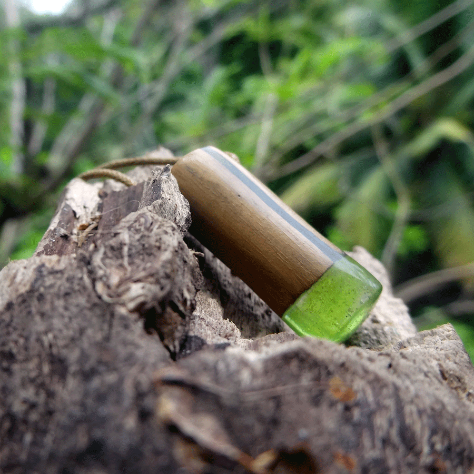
If I'm looking through this camera, how far away is the green resin tip near 334,303? -> Maybe 8.0 cm.
Please, the length of the green resin tip near 334,303? -> I make the green resin tip near 334,303 about 1.5 cm.
